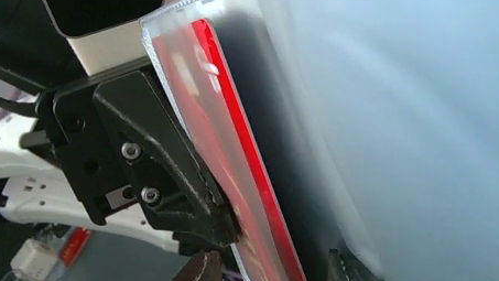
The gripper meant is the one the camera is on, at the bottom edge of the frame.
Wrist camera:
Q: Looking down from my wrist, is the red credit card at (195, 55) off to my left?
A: Yes.
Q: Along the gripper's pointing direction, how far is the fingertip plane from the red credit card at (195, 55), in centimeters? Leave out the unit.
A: 1.3
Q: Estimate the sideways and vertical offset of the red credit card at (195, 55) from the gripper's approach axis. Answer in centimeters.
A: left 1.6; up 4.6
